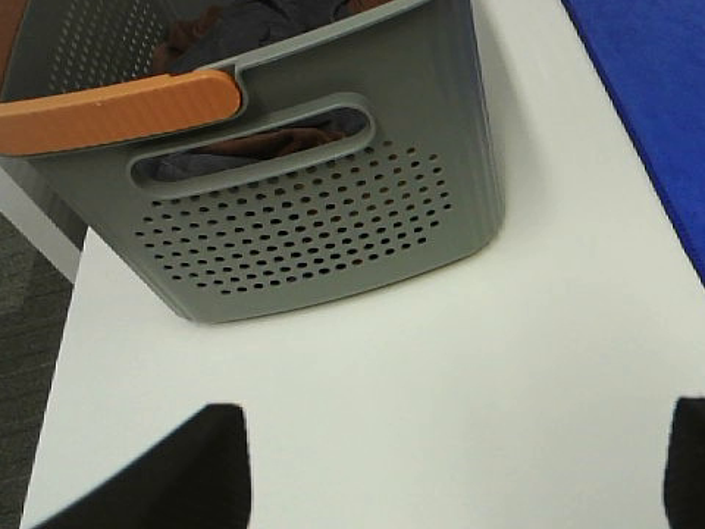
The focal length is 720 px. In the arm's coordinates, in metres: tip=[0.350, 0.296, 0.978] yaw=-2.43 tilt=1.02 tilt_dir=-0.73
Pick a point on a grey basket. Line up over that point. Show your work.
Grey basket: at (304, 221)
Spot straight below the gripper: below the picture
Gap right in the picture: about -0.116 m
Gap up in the picture: about 0.213 m
Picture right, in the arm's axes = (cos(yaw), sin(yaw)) = (cos(-2.43), sin(-2.43)) = (-0.757, -0.653)
Picture up, in the arm's axes = (-sin(yaw), cos(yaw)) = (0.653, -0.757)
Move = gap right * picture right + gap up * picture up = -0.116 * (-0.757, -0.653) + 0.213 * (0.653, -0.757) = (0.227, -0.085) m
Goal = tip + move = (0.350, 0.296) + (0.227, -0.085) = (0.577, 0.211) m
Distance to move = sqrt(0.227^2 + (-0.085)^2) = 0.242 m
Lined up before moving (within 0.02 m)? 0.242 >= 0.02, so no
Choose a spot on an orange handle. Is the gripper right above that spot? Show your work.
Orange handle: at (106, 106)
Spot straight below the gripper: below the picture
Gap right in the picture: about -0.164 m
Gap up in the picture: about 0.196 m
Picture right, in the arm's axes = (cos(yaw), sin(yaw)) = (cos(-2.43), sin(-2.43)) = (-0.757, -0.653)
Picture up, in the arm's axes = (-sin(yaw), cos(yaw)) = (0.653, -0.757)
Move = gap right * picture right + gap up * picture up = -0.164 * (-0.757, -0.653) + 0.196 * (0.653, -0.757) = (0.252, -0.041) m
Goal = tip + move = (0.350, 0.296) + (0.252, -0.041) = (0.602, 0.255) m
Distance to move = sqrt(0.252^2 + (-0.041)^2) = 0.255 m
Lined up (within 0.02 m)? 0.255 >= 0.02, so no
